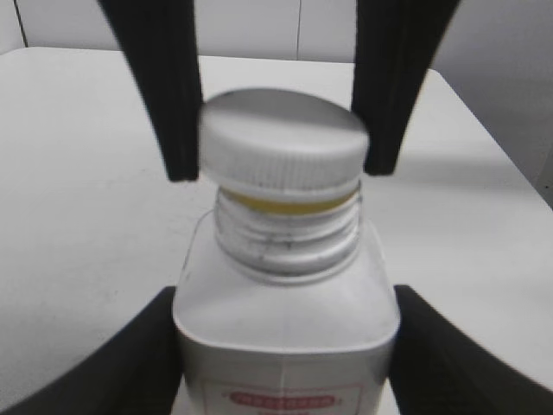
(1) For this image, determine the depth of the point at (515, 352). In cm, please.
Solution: 20.8
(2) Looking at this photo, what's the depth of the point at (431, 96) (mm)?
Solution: 495
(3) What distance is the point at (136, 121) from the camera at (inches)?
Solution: 16.0
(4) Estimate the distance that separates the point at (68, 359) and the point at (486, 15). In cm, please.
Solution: 58.9
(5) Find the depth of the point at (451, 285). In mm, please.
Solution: 244
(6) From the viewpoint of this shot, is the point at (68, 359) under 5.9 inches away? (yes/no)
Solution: No.
